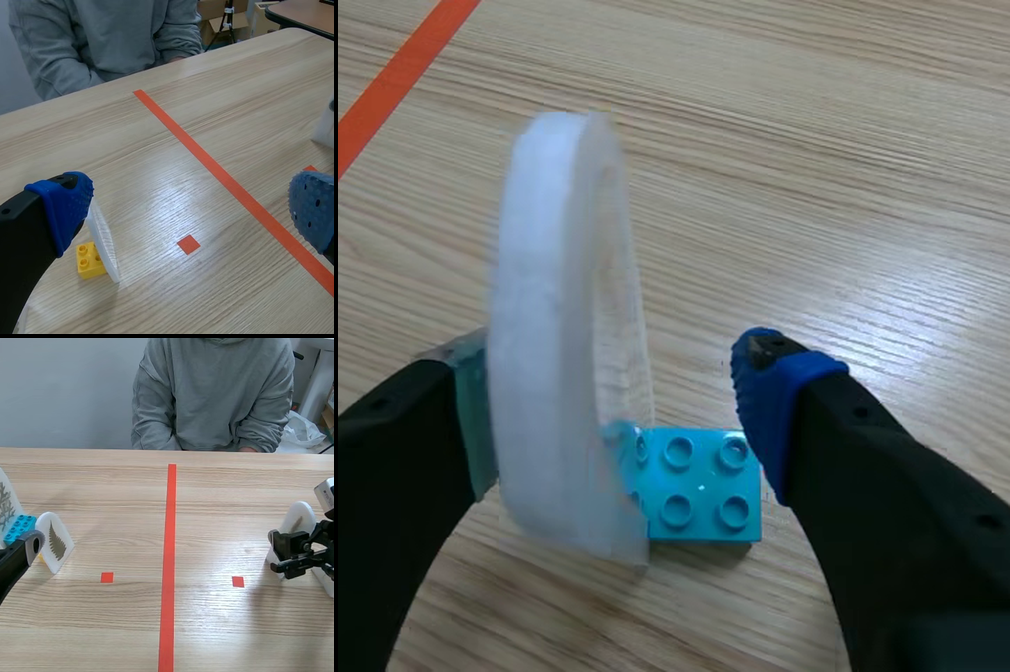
What's the depth of point column 750, row 204 in this frame? Roughly is fine. Answer in a sentence. Along the camera's viewing axis, point column 750, row 204 is 22 centimeters out.
Depth check: which is nearer the camera, point column 643, row 353 or point column 359, row 116? Answer in a sentence. Of point column 643, row 353 and point column 359, row 116, the camera is closer to point column 643, row 353.
which is deeper point column 441, row 41 or point column 847, row 445
Answer in a sentence. For point column 441, row 41 versus point column 847, row 445, the deeper object is point column 441, row 41.
what is distance between the white plaque at column 559, row 322 and point column 359, row 116
Roughly is fine. Answer in a sentence. Measured in 3D, the distance from the white plaque at column 559, row 322 to point column 359, row 116 is 24 centimeters.
what depth is point column 651, row 320 at
Roughly is fine. Answer in a sentence. From the viewpoint of this photo, point column 651, row 320 is 21 centimeters away.
Find the depth of the white plaque at column 559, row 322. Roughly is fine. Answer in a sentence. In this image, the depth of the white plaque at column 559, row 322 is roughly 8 centimeters.
What's the camera's distance to point column 709, row 500? Roughly is fine. Answer in a sentence. From where the picture was taken, point column 709, row 500 is about 16 centimeters away.
